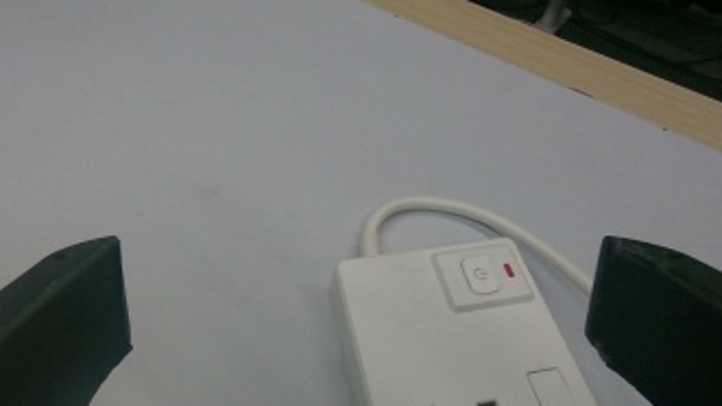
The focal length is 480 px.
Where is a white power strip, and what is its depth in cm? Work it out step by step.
Pixel: (483, 396)
Edge pixels: (357, 389), (573, 360)
Apparent size = √((573 - 357)² + (389 - 360)²) = 218 px
Real size ≈ 8.7 cm
Depth = focal length · real size / apparent size = 480 · 8.7 / 218 = 19.2 cm
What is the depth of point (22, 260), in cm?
22.7
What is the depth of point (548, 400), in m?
0.175
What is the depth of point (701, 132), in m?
0.335
